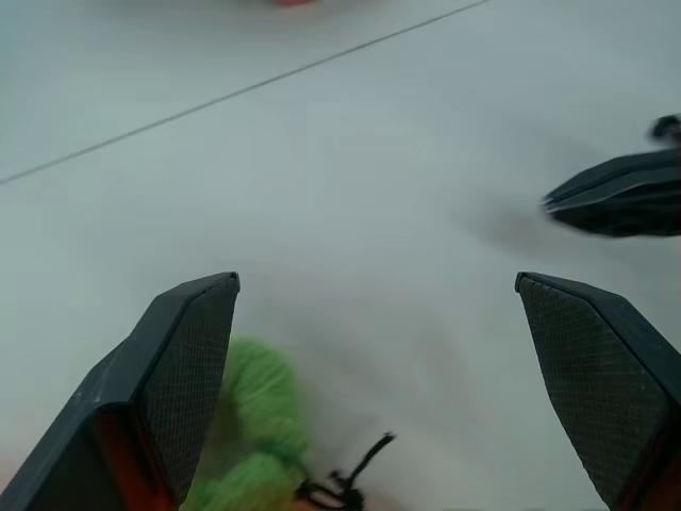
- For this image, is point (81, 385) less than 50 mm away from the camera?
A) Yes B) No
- B) No
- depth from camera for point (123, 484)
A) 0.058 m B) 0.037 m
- A) 0.058 m
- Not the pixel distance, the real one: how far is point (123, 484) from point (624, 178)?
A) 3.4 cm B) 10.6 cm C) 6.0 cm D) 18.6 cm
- D) 18.6 cm
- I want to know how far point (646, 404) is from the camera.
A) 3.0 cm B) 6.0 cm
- B) 6.0 cm
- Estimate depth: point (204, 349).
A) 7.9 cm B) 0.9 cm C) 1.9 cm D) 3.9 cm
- A) 7.9 cm
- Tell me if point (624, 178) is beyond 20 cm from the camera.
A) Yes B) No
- B) No
